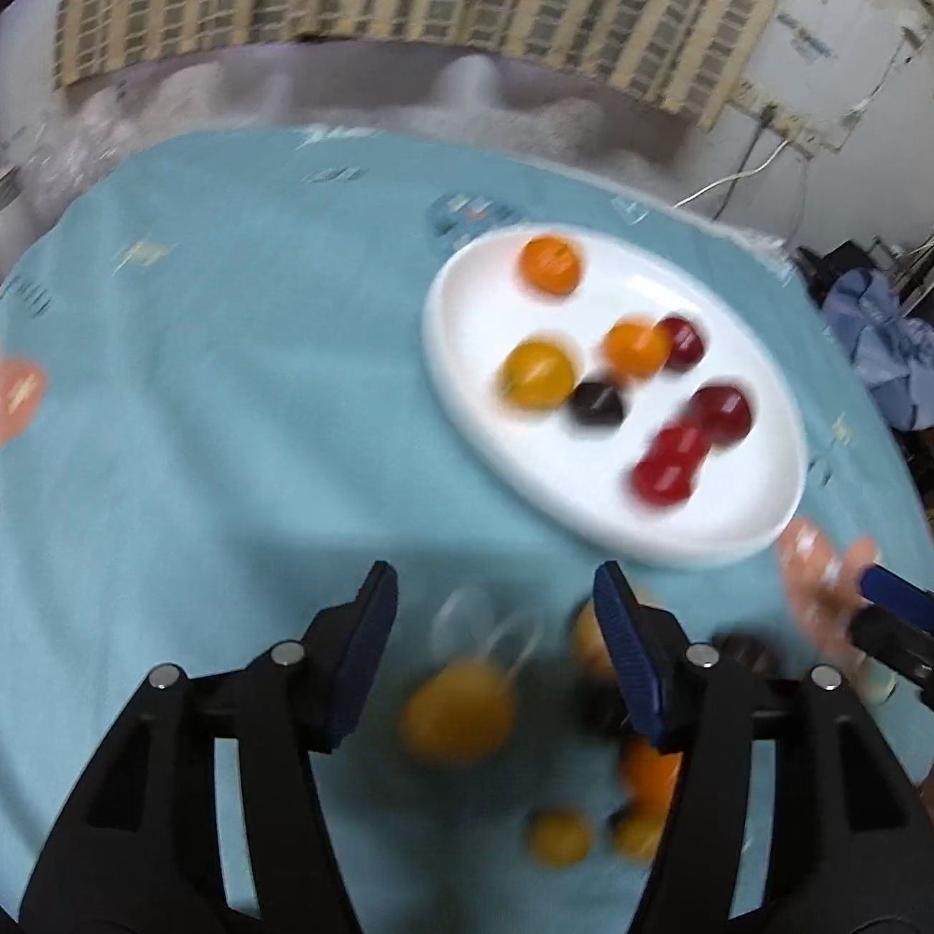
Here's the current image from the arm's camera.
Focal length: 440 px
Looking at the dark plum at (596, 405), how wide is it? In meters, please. 0.030
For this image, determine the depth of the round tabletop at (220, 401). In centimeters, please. 18.3
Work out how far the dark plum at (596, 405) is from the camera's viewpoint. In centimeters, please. 21.6
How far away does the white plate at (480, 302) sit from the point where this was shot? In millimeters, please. 257
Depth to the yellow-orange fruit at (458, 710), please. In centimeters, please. 12.7
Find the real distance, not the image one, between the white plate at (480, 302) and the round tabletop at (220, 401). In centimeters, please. 15.9
